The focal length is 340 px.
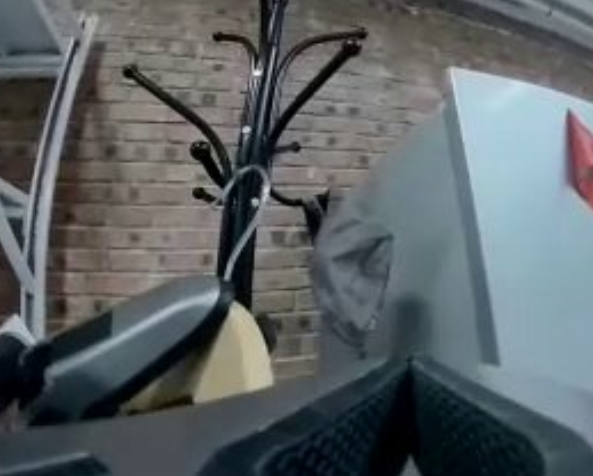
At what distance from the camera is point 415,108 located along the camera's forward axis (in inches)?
45.87

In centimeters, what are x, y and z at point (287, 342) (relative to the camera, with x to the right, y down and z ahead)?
(-3.2, 28.9, 98.5)

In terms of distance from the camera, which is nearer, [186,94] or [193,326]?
[193,326]

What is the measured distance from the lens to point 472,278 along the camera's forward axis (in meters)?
0.423

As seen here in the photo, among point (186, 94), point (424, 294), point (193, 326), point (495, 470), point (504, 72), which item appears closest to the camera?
point (495, 470)

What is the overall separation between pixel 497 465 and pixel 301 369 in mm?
965

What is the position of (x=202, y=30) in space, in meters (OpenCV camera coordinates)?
(-0.360, -0.693, 1.110)

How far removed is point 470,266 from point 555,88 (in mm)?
1592

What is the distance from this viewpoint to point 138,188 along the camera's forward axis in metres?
1.004

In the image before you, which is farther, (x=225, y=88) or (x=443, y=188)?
(x=225, y=88)

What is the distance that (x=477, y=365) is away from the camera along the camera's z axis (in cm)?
41.3

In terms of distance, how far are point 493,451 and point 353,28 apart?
4.674ft

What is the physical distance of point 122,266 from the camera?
967mm

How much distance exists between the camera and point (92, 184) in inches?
38.93

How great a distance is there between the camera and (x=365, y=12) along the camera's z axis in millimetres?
1216

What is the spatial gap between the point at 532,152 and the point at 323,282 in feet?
1.216

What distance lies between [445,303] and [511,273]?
0.127 meters

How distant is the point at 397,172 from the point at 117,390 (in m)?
0.644

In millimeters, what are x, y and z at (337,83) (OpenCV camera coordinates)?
(124, -537, 1138)

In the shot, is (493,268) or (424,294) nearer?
(493,268)

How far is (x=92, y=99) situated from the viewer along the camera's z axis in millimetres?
1025

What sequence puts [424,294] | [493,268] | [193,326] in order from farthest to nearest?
[424,294] → [493,268] → [193,326]

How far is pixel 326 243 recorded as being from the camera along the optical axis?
45.8cm
